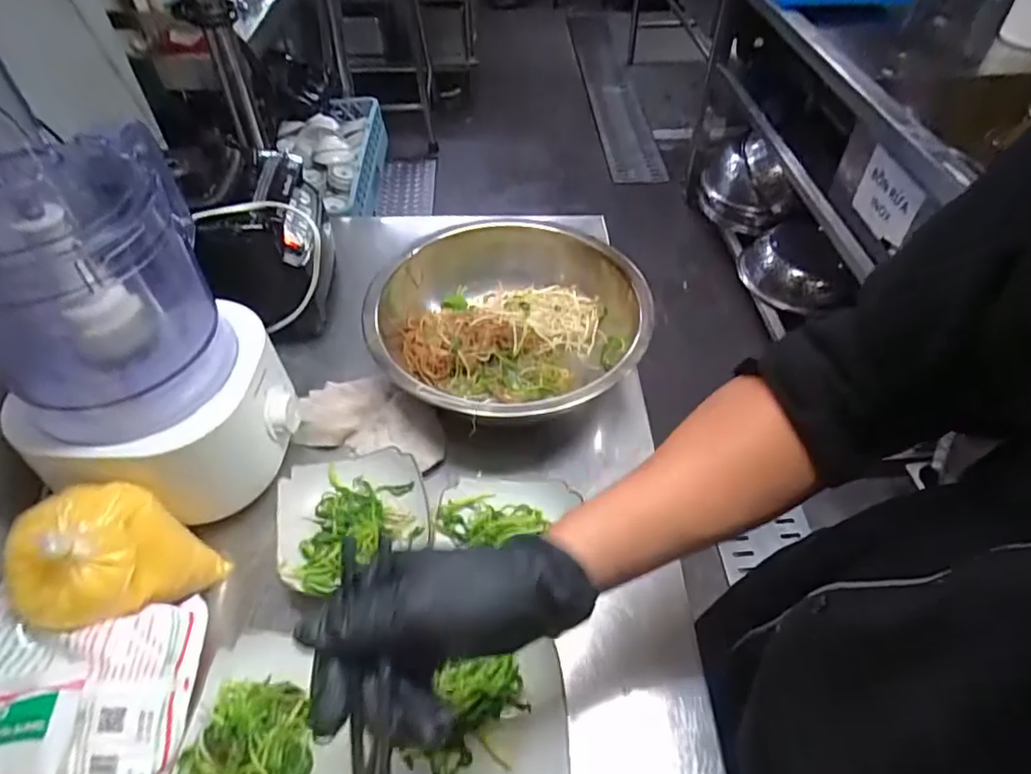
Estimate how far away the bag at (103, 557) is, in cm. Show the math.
Edge pixels: (14, 612), (222, 555)
Physical size ≈ 17.5 cm
Size in the image = sqrt((222 - 14)^2 + (612 - 555)^2) = 216 px
Focal length ≈ 590 px
Depth = focal length * physical size / size in the image = 590 * 17.5 / 216 = 47.8 cm
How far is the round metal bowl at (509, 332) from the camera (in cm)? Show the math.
Edge pixels: (362, 319), (654, 319)
Physical size ≈ 34.1 cm
Size in the image = 654 - 362 = 292 px
Depth = focal length * physical size / size in the image = 590 * 34.1 / 292 = 68.9 cm
